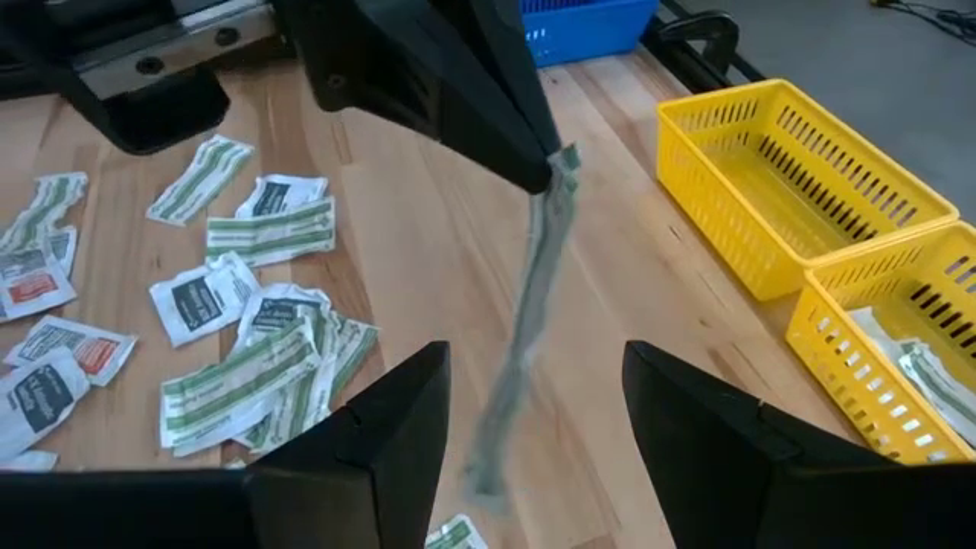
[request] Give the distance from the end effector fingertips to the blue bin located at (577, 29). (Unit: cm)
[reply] 41.4 centimetres
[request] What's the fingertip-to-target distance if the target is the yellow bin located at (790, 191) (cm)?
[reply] 33.7 centimetres
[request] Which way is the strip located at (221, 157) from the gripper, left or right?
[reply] left
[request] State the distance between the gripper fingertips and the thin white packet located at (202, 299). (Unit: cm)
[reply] 26.9 centimetres
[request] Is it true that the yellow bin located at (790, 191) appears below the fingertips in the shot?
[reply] no
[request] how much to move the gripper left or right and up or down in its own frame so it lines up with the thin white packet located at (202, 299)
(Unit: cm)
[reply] left by 19.1 centimetres, down by 6.3 centimetres
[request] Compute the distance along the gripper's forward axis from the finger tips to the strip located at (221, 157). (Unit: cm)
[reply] 29.1 centimetres
